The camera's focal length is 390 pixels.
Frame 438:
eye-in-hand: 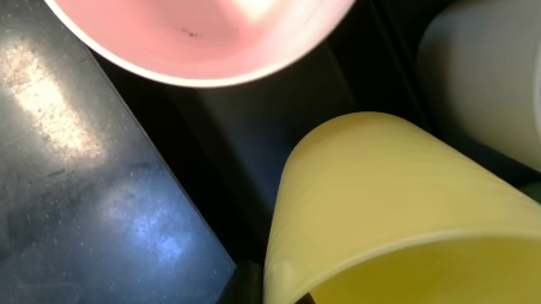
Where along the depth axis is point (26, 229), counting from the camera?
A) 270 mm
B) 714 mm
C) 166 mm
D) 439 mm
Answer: C
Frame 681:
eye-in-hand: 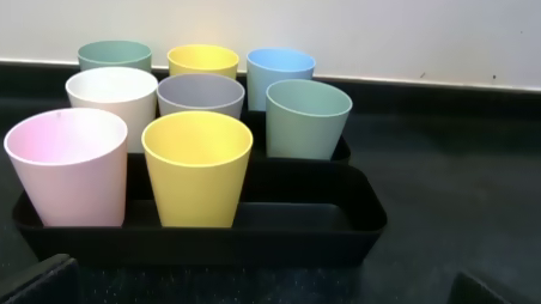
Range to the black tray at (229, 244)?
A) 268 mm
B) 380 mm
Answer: A
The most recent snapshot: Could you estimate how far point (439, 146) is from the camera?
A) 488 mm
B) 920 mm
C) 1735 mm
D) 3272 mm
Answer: A
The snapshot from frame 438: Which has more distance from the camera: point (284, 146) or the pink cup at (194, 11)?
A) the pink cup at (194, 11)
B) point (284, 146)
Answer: B
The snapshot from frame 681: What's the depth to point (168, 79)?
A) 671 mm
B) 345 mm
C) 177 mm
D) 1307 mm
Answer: B
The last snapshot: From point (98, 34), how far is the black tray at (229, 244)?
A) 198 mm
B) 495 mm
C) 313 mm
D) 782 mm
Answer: C
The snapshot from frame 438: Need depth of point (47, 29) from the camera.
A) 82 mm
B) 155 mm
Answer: B
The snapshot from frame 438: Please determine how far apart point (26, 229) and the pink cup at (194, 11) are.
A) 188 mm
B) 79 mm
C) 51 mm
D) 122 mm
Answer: D
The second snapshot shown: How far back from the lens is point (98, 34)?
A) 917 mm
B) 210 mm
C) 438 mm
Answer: C
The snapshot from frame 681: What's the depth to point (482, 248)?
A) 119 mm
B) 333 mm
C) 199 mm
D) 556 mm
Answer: B
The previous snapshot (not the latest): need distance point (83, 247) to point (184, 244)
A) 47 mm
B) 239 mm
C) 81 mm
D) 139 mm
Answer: A
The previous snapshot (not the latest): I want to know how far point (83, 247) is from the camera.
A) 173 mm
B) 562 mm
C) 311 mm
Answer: A
